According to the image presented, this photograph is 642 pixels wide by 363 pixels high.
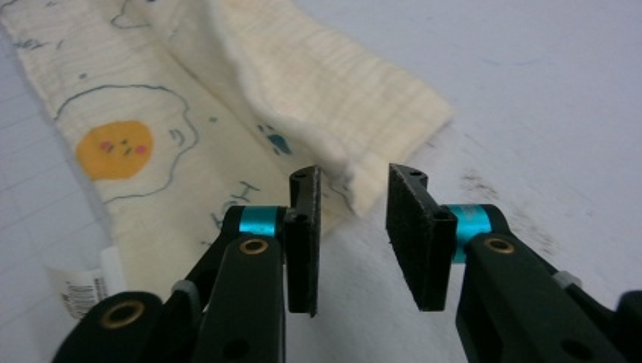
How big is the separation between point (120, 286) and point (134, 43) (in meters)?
0.15

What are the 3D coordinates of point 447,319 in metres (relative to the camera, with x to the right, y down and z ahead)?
(0.047, 0.051, 0.121)

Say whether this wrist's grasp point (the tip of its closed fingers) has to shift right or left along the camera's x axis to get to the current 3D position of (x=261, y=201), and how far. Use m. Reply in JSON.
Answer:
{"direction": "left", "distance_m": 0.033}

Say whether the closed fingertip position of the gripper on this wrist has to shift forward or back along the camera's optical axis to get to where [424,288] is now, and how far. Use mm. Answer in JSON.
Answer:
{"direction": "back", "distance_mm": 36}

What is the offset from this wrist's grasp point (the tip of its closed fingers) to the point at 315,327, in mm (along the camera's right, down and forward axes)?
(-11, 46, 5)

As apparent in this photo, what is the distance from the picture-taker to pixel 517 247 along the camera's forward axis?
68 millimetres

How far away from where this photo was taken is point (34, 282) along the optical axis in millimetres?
121

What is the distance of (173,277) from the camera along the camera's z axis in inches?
4.88

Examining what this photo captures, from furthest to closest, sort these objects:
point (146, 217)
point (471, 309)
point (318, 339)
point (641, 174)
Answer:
point (641, 174) > point (146, 217) > point (318, 339) > point (471, 309)

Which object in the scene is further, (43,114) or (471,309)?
(43,114)

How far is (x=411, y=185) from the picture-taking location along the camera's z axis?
8.8cm

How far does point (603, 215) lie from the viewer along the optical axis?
0.493 ft

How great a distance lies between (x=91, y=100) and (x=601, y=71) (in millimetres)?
307

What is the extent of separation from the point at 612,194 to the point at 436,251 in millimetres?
143

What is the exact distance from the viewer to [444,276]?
2.96 inches

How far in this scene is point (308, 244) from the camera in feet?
0.24

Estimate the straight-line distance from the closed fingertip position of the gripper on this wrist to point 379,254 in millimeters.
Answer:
35

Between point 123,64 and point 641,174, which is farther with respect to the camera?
point 123,64

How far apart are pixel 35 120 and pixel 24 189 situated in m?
0.04

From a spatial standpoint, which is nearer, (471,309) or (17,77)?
(471,309)

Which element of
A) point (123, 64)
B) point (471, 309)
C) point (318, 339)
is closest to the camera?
point (471, 309)

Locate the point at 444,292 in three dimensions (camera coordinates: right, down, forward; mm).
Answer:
(29, 26, 77)

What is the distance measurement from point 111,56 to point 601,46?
0.32m

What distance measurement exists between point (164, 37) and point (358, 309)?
0.19 m

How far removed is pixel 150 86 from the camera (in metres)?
0.18

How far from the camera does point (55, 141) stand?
157 millimetres

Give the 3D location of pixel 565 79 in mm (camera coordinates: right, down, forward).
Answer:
(154, -64, 205)
